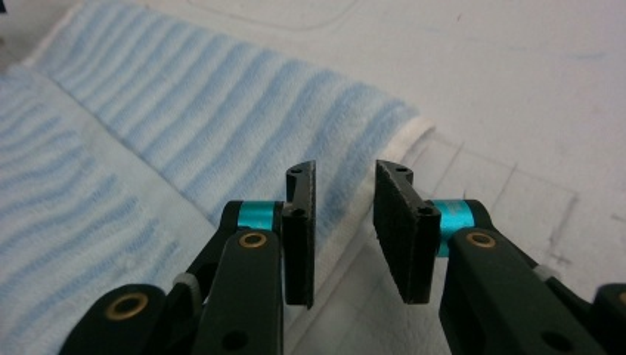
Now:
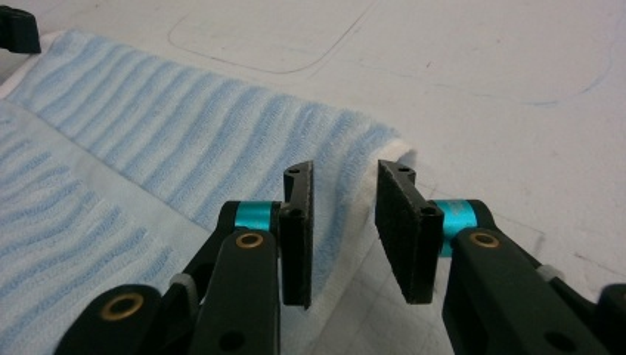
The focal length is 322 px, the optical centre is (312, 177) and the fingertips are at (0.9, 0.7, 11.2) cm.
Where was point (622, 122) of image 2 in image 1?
out of view
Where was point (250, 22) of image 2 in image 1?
out of view
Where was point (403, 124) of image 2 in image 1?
[429, 82]
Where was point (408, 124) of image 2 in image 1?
[434, 82]
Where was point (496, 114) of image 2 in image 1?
[533, 69]
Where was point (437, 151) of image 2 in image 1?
[465, 108]
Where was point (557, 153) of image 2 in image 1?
[599, 109]
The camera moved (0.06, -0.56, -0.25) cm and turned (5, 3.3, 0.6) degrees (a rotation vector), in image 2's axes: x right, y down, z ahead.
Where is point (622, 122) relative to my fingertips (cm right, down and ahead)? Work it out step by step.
Match in image 1: out of view, so can't triangulate
Estimated depth: about 13.1 cm
Right of the camera = (x - centre x) * depth / focal length = (622 - 312) * 13.1 / 322 = 12.6 cm
Down from the camera = (y - centre y) * depth / focal length = (122 - 177) * 13.1 / 322 = -2.2 cm
From the fingertips = (right, down, depth) - fingertips = (12.6, -2.2, 13.1) - (0.9, 0.7, 11.2) = (11.7, -2.9, 1.9) cm
Would the fingertips close on that exact spot? no
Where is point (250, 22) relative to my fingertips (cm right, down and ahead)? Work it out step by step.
Match in image 1: out of view, so can't triangulate
Estimated depth: about 23.3 cm
Right of the camera = (x - centre x) * depth / focal length = (250 - 312) * 23.3 / 322 = -4.5 cm
Down from the camera = (y - centre y) * depth / focal length = (22 - 177) * 23.3 / 322 = -11.2 cm
From the fingertips = (right, down, depth) - fingertips = (-4.5, -11.2, 23.3) - (0.9, 0.7, 11.2) = (-5.4, -11.9, 12.1) cm
Would the fingertips close on that exact spot? no
